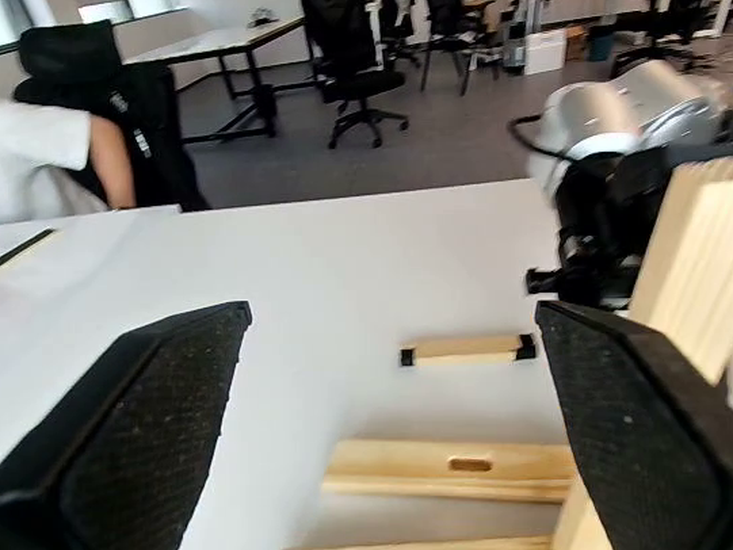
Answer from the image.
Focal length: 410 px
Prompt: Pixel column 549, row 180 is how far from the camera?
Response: It's 29.5 cm away.

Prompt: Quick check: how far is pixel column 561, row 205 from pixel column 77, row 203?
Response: About 114.9 cm apart.

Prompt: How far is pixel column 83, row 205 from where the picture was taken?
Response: Pixel column 83, row 205 sits about 105.6 cm away.

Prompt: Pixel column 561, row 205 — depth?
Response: I'd say 27.4 cm.

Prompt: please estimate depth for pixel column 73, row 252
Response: That's 70.4 cm.

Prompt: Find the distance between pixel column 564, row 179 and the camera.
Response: 27.8 cm, roughly.

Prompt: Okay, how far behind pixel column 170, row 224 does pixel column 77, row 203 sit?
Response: Something like 31.4 cm.

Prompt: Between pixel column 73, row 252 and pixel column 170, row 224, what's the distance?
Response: Just about 15.5 cm.

